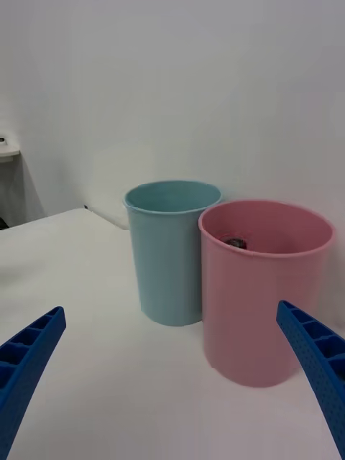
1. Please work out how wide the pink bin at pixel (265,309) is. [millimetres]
143 mm
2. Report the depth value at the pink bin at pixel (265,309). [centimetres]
32.6 cm
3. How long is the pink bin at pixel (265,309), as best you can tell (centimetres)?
26.5 cm
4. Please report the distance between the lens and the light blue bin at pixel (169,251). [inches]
16.9 in
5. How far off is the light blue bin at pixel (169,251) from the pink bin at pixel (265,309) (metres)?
0.162 m
